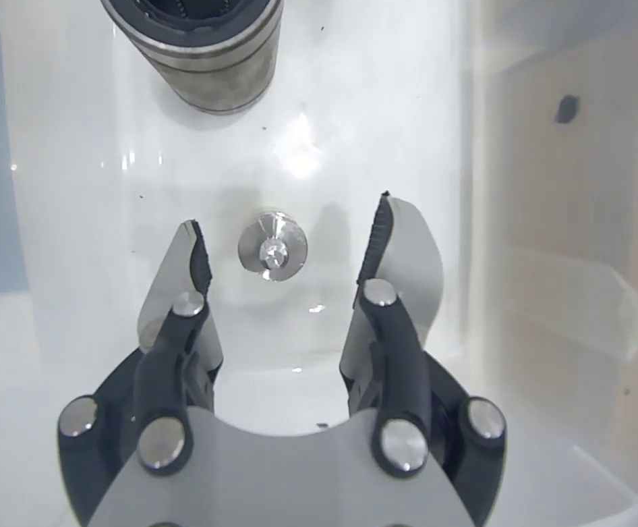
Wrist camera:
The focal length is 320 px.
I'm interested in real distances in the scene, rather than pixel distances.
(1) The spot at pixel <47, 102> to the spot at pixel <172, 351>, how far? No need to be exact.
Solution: 14 cm
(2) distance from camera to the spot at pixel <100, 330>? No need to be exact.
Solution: 16 cm
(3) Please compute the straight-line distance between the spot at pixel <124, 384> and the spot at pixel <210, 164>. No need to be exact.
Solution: 10 cm
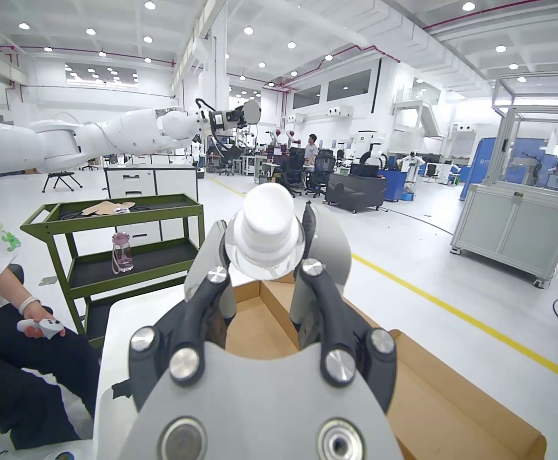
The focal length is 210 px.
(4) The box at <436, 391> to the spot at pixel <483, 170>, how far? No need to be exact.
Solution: 515 cm
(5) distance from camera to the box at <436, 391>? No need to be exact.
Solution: 40 cm
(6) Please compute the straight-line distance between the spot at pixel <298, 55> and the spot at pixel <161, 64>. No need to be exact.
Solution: 423 cm
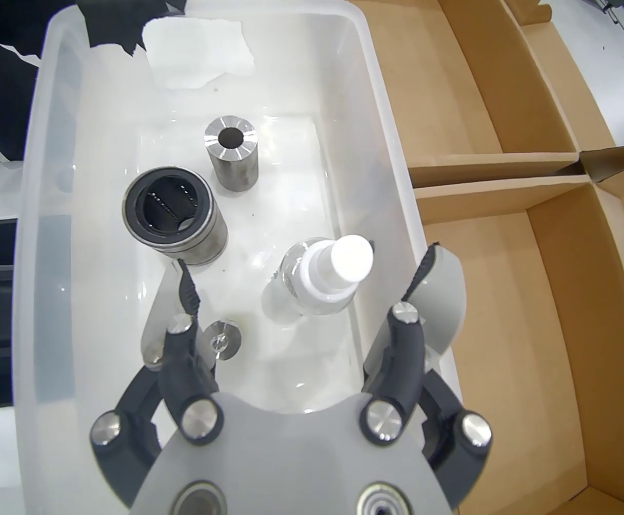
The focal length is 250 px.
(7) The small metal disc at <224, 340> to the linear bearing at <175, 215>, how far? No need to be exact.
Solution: 10 cm
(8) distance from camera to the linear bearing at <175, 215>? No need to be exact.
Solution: 18 cm
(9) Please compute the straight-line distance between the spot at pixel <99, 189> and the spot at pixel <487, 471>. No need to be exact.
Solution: 40 cm
